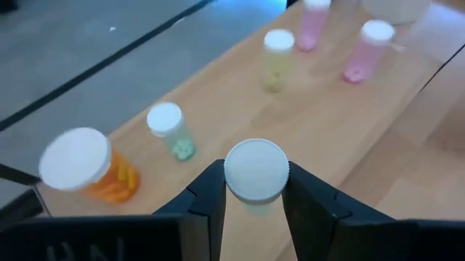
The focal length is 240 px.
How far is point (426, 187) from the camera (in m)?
0.245
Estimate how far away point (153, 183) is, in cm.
21.6
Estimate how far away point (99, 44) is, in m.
1.763
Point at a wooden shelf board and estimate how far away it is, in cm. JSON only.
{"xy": [319, 109], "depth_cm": 24.6}
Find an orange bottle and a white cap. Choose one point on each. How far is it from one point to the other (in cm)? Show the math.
Orange bottle: at (83, 170), depth ≈ 15.5 cm
White cap: at (256, 170), depth ≈ 9.4 cm
Offset across the image ≈ 11.0 cm
Depth offset = 15.5 - 9.4 = 6.1 cm
Straight-line distance = sqrt(offset across the image^2 + depth offset^2) = sqrt(11.0^2 + 6.1^2) = 12.6 cm
